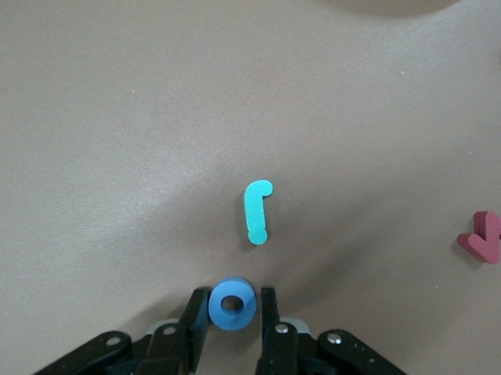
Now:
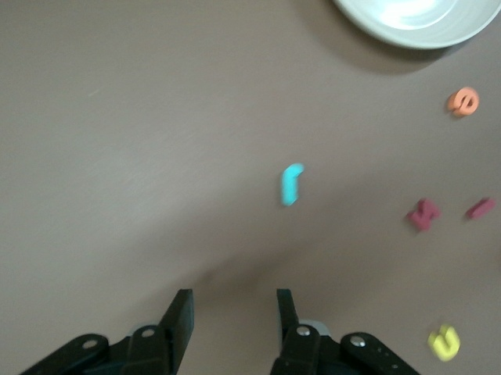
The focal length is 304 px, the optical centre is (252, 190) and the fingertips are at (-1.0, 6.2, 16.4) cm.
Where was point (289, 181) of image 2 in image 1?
[255, 205]
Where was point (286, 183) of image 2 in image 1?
[252, 209]
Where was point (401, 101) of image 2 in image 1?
[427, 57]
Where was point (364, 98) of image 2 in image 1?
[367, 59]
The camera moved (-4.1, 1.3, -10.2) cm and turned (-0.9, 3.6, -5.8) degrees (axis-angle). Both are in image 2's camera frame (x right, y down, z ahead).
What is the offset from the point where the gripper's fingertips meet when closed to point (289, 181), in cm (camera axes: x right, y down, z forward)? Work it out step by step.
Match in image 1: (255, 205)
Lens distortion: small
Without the rotation = (255, 205) rotated by (0.9, -3.6, 5.8) degrees = (235, 200)
Parallax in x = 235 - 289 = -54 px
Pixels from centre = 235 - 252 = -17 px
Depth = (focal length · move right - pixels from centre · move ahead) / parallax = (304 · (-4.1) - (-17) · (-10.2)) / (-54) = (-1246.4 - 173.4) / (-54) = -1419.8 / (-54) = 26.3 cm
Right of the camera = (x - centre x) · depth / focal length = (289 - 252) · 26.3 / 304 = 3.2 cm
Down from the camera = (y - centre y) · depth / focal length = (181 - 190) · 26.3 / 304 = -0.8 cm
Offset = (right, down, depth) - fingertips = (3.2, -0.8, 26.3) - (-1.0, 6.2, 16.4) = (4.2, -7.0, 9.9) cm
Between the fingers? no
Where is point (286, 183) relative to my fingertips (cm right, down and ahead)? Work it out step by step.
Match in image 1: (252, 209)
Lens distortion: small
Without the rotation = (252, 209) rotated by (0.9, -3.6, 5.8) degrees = (231, 203)
Parallax in x = 231 - 286 = -55 px
Pixels from centre = 231 - 252 = -21 px
Depth = (focal length · move right - pixels from centre · move ahead) / parallax = (304 · (-4.1) - (-21) · (-10.2)) / (-55) = (-1246.4 - 214.2) / (-55) = -1460.6 / (-55) = 26.6 cm
Right of the camera = (x - centre x) · depth / focal length = (286 - 252) · 26.6 / 304 = 3.0 cm
Down from the camera = (y - centre y) · depth / focal length = (183 - 190) · 26.6 / 304 = -0.6 cm
Offset = (right, down, depth) - fingertips = (3.0, -0.6, 26.6) - (-1.0, 6.2, 16.4) = (4.0, -6.8, 10.2) cm
Between the fingers? no
